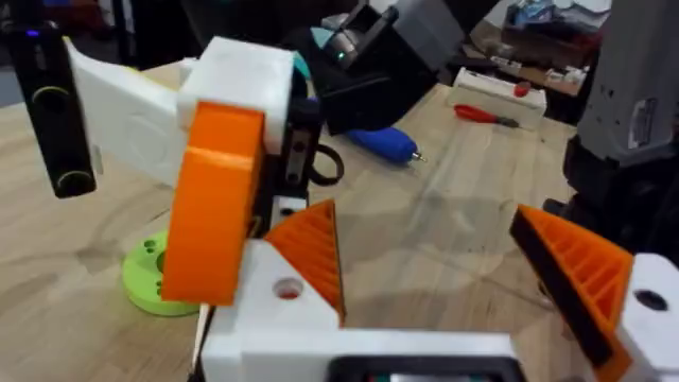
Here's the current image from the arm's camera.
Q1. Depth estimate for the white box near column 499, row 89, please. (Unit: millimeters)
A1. 786 mm

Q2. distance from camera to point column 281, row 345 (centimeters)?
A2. 9.4 cm

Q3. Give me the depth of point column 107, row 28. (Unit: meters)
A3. 2.648 m

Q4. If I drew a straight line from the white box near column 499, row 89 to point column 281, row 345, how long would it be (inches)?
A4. 32.0 in

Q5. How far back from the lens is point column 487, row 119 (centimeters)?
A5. 76.2 cm

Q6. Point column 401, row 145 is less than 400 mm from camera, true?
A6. no

